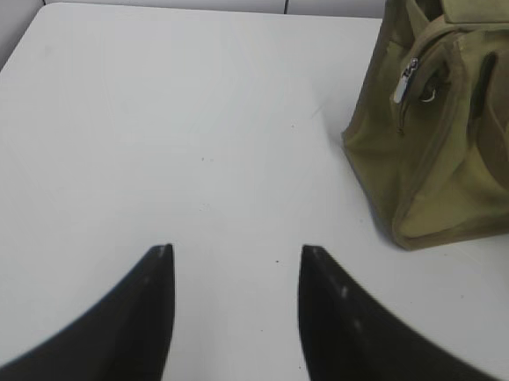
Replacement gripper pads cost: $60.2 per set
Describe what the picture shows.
Two blurry dark gripper fingers reach over a plain white surface, with an olive fabric item, possibly a bag, at the upper right.

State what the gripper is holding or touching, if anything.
The gripper doesn't appear to be holding anything.

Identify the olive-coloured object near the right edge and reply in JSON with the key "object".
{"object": "fabric item, possibly a bag"}

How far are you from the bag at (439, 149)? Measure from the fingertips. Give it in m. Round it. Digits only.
0.27

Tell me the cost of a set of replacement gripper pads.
$60.2 per set

